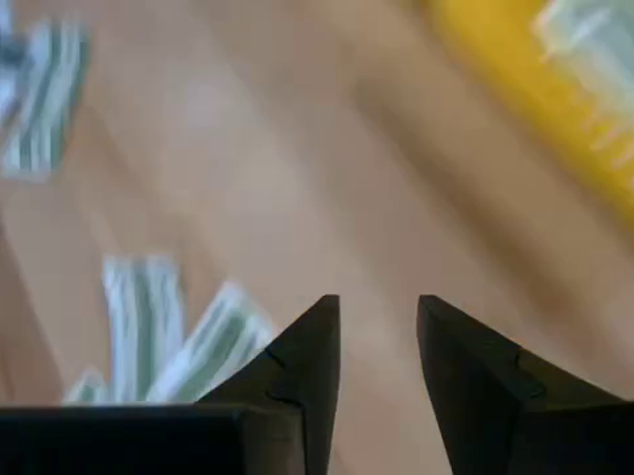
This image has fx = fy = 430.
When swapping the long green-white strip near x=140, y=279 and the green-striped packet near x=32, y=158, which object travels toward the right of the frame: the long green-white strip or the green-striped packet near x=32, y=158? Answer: the green-striped packet
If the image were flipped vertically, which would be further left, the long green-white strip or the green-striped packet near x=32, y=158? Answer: the green-striped packet
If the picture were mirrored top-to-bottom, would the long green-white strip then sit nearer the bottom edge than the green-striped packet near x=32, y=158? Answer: no
